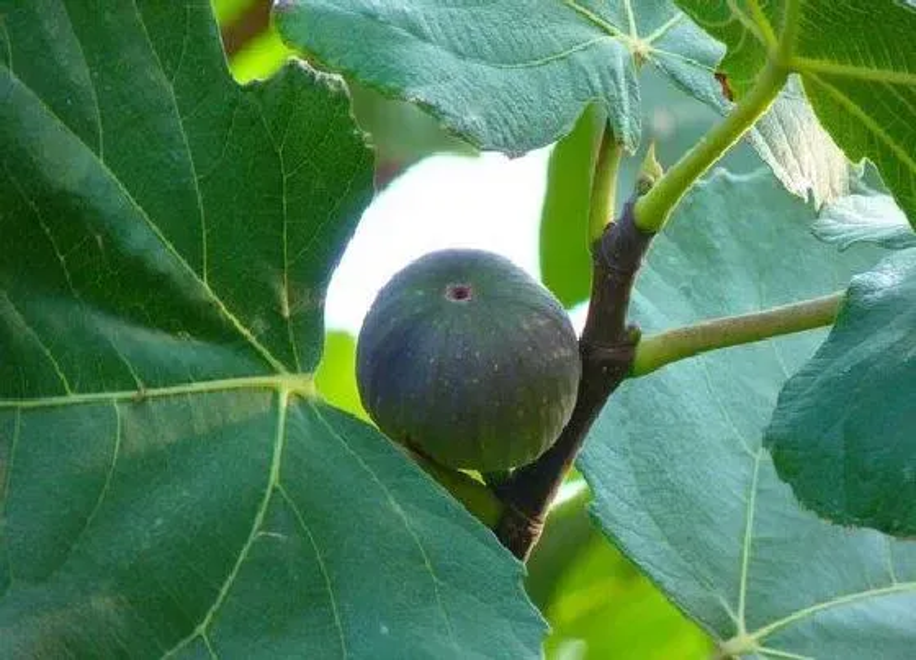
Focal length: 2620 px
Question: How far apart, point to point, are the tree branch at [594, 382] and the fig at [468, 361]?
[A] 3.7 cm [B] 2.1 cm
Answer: [A]

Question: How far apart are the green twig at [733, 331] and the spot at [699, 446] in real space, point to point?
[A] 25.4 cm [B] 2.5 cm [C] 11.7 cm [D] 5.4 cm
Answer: [C]

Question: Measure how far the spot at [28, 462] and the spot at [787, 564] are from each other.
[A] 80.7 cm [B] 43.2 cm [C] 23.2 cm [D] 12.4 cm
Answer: [C]

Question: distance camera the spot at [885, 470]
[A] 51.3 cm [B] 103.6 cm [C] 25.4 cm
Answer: [A]

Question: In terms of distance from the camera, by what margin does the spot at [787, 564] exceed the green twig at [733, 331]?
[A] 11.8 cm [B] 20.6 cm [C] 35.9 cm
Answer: [A]

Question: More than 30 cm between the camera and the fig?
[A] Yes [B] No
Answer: [A]

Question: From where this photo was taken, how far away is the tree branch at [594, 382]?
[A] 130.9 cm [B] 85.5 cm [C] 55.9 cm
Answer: [C]

